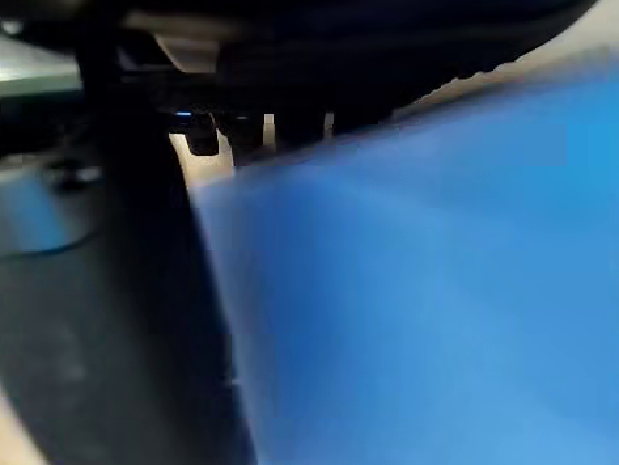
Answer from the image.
- the depth at the spot at pixel (200, 439)? A rough figure will do. Reply in plain English.
- Somewhere near 3 inches.
- whats closer to the camera the spot at pixel (389, 206) or the spot at pixel (223, 60)
Reply in plain English.
- The spot at pixel (223, 60), it seems.
- Do you think the spot at pixel (266, 342) or the spot at pixel (233, 456) is closer to the camera? Reply in plain English.
- The spot at pixel (233, 456) sits closer.
